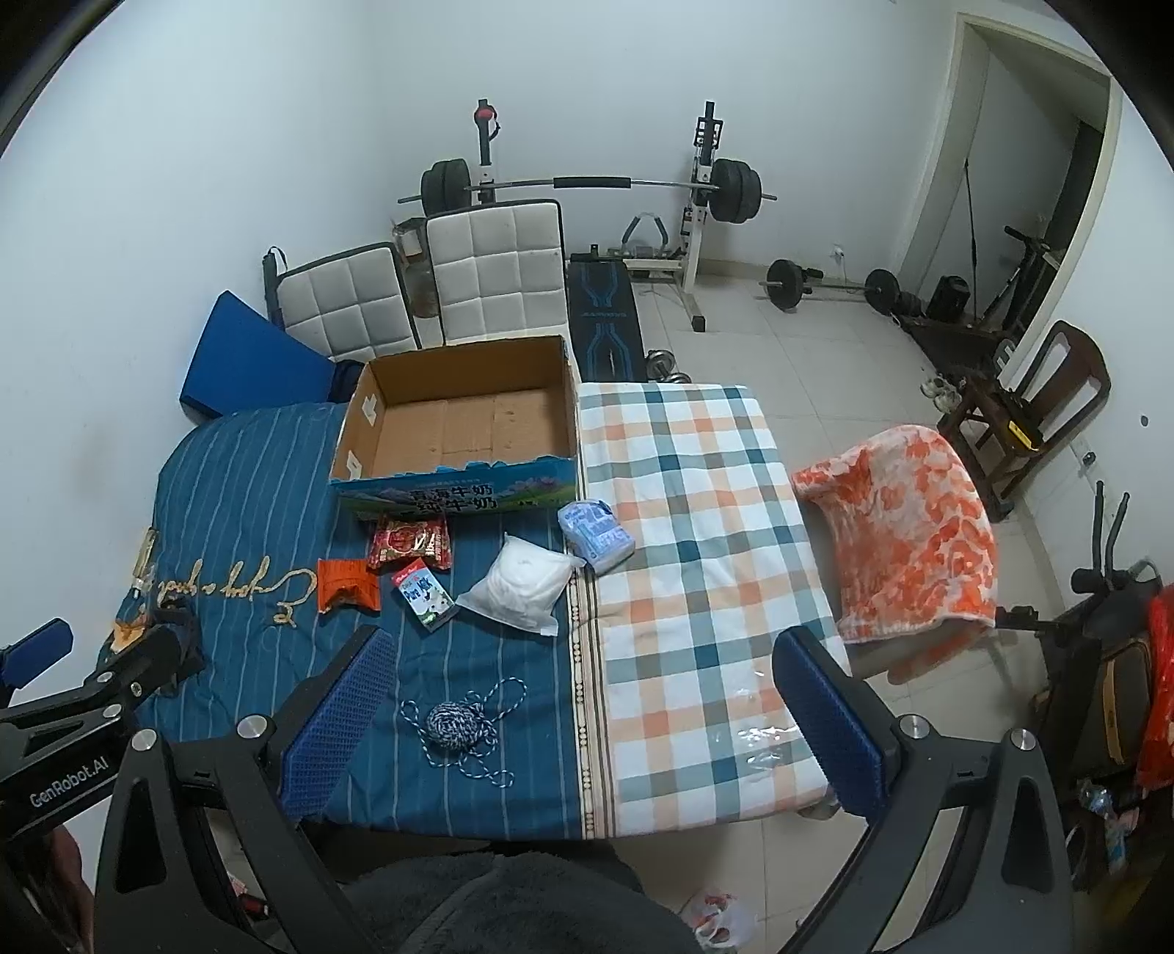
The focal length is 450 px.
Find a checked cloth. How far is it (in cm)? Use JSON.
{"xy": [696, 551], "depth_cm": 58.3}
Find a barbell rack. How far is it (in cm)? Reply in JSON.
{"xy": [592, 183], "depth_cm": 156.9}
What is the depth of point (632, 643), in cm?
51.9
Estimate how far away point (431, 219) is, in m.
1.019
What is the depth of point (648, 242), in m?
2.076
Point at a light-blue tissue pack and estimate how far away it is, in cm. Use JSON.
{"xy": [593, 536], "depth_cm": 56.2}
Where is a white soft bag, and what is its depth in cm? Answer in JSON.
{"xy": [522, 584], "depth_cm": 50.8}
